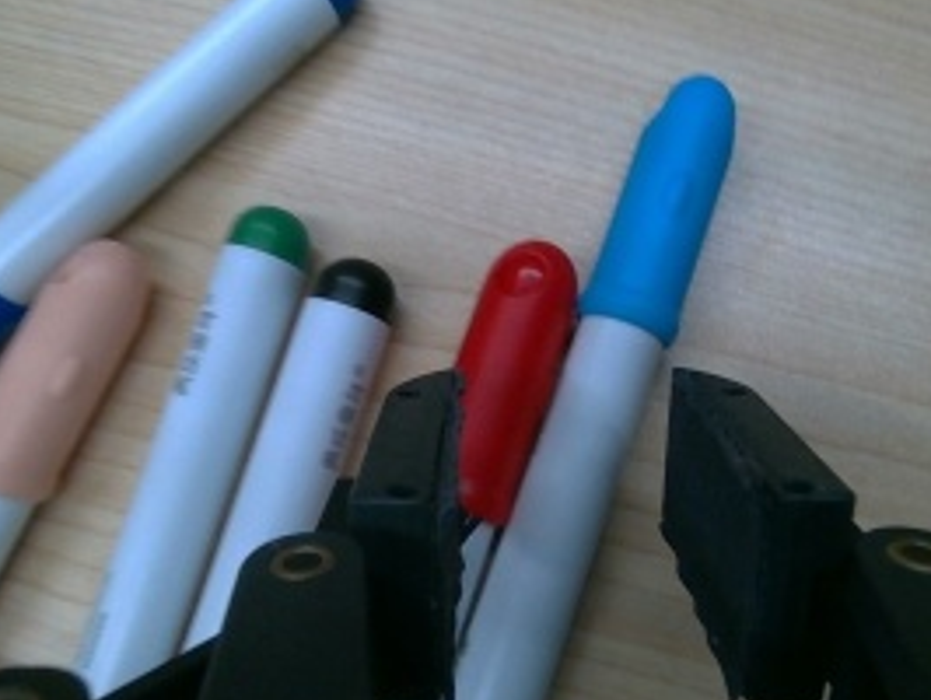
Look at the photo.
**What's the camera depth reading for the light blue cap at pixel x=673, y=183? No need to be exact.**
approx. 13cm

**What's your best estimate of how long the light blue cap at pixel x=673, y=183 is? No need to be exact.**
approx. 5cm

